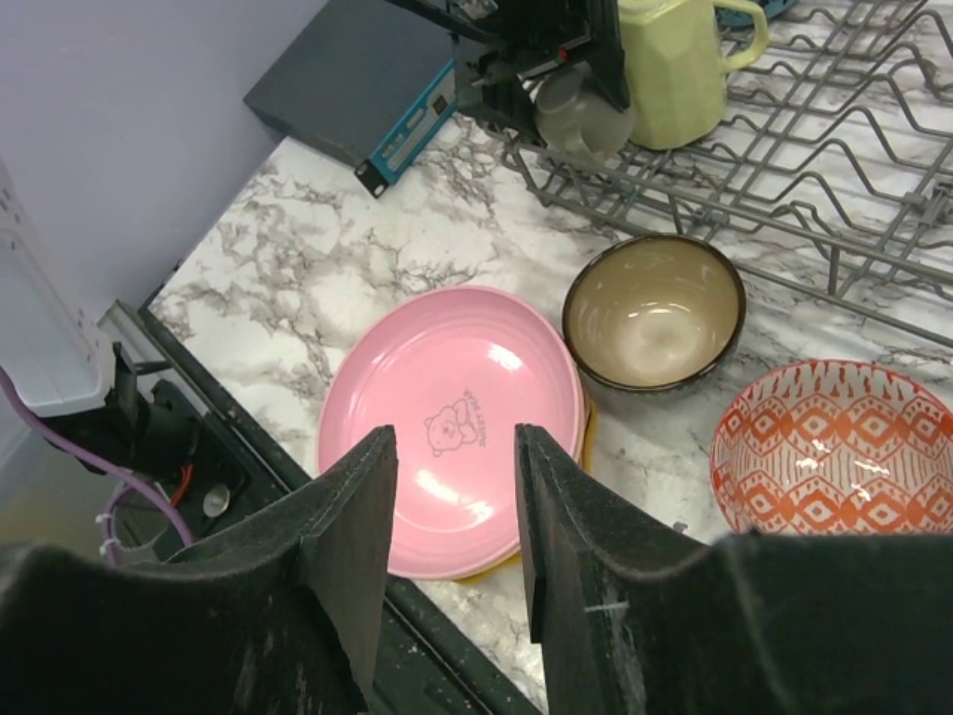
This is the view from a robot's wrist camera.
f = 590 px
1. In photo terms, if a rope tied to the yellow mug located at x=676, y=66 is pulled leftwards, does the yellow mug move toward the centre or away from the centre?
toward the centre
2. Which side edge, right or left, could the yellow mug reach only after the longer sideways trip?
left
